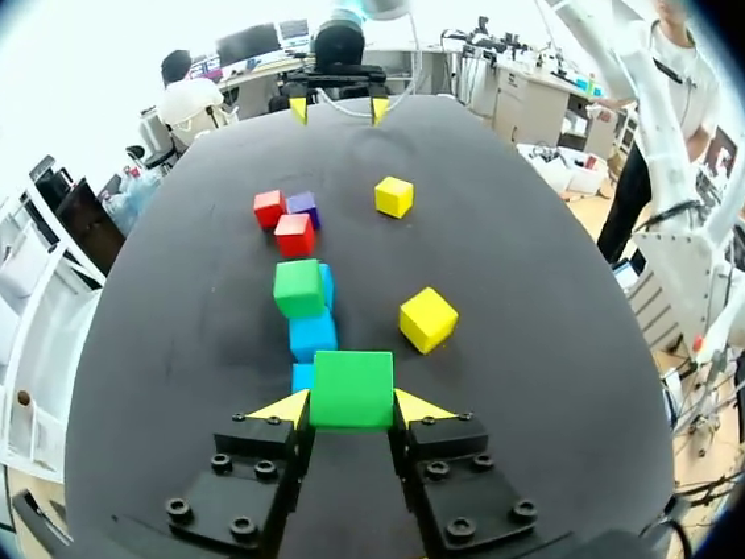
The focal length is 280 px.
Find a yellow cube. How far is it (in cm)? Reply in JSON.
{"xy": [426, 315], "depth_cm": 19.0}
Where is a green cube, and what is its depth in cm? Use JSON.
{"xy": [351, 397], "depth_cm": 9.6}
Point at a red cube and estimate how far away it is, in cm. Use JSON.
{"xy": [294, 235], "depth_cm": 25.6}
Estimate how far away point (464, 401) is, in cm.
17.9
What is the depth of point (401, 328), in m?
0.215
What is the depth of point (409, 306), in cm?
19.7
